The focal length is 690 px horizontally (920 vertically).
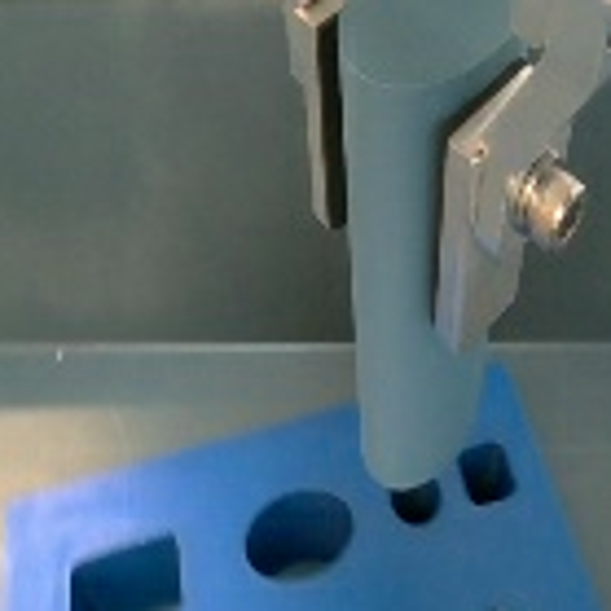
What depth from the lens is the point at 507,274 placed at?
139 mm

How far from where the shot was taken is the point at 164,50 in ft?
1.118

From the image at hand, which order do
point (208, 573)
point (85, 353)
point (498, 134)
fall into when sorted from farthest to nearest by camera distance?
point (85, 353) > point (208, 573) > point (498, 134)

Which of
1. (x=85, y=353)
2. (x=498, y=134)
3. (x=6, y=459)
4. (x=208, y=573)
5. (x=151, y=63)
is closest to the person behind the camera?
(x=498, y=134)

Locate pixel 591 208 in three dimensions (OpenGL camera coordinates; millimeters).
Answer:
(151, 39, -353)

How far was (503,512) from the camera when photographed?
281mm

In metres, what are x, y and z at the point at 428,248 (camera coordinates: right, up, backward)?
(0.025, 0.009, -0.140)

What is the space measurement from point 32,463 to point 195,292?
0.108 meters

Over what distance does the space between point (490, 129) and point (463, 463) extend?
208mm

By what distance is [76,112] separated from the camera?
0.355 m

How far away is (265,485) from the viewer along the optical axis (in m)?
0.296

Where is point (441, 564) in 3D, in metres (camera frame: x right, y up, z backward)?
(0.056, -0.080, -0.271)

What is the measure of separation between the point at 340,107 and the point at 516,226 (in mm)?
45

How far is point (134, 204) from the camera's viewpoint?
14.68 inches

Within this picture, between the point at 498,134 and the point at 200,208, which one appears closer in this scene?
the point at 498,134

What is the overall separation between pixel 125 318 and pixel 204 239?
0.061 m

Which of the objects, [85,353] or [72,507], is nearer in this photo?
[72,507]

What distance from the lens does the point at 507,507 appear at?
28.2cm

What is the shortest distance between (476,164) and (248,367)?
0.286m

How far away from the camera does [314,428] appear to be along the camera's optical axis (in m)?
0.310

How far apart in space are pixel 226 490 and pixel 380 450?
0.125 m

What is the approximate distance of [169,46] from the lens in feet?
1.114

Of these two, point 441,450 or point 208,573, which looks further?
point 208,573
